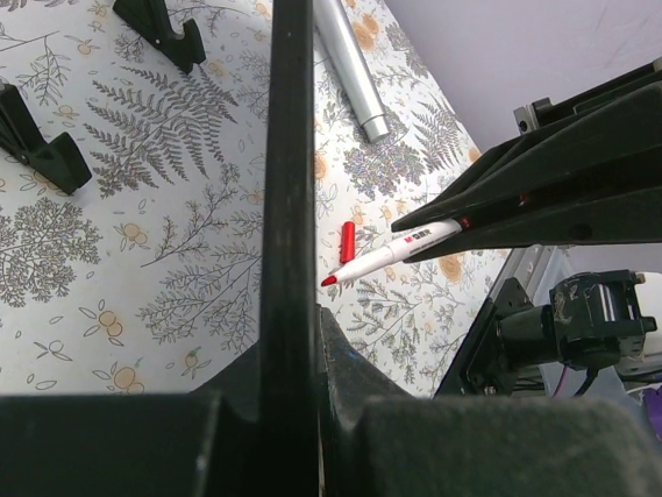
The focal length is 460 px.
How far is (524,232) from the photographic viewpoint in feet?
0.666

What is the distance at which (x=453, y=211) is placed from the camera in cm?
21.4

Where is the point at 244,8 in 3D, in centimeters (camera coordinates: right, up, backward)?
(-8.4, 23.4, -44.6)

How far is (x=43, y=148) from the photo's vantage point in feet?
0.828

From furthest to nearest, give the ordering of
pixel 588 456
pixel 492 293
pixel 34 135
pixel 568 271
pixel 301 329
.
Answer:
pixel 568 271 > pixel 492 293 > pixel 34 135 > pixel 301 329 > pixel 588 456

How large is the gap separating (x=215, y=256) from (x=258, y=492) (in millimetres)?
285

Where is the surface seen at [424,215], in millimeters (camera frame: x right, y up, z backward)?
(44, 15, -221)

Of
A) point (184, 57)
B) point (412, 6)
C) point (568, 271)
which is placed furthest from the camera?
point (568, 271)

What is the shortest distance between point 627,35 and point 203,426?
0.718 metres

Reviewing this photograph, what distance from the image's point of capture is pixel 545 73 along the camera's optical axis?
25.23 inches

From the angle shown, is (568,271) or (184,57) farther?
(568,271)

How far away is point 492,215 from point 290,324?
0.170m

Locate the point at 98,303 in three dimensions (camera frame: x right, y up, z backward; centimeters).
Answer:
(-13.9, -3.3, -26.5)

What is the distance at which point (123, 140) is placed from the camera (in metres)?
0.312

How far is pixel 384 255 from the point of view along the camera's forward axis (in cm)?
19.7

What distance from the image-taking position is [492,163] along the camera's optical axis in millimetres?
242

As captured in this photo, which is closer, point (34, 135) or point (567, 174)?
point (567, 174)

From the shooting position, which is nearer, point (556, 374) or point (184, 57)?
point (184, 57)

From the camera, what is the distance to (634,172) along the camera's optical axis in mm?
182

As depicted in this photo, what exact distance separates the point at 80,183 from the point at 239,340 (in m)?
0.143

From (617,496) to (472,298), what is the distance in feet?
1.722

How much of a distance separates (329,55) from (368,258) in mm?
380

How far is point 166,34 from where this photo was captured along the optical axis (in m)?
0.346
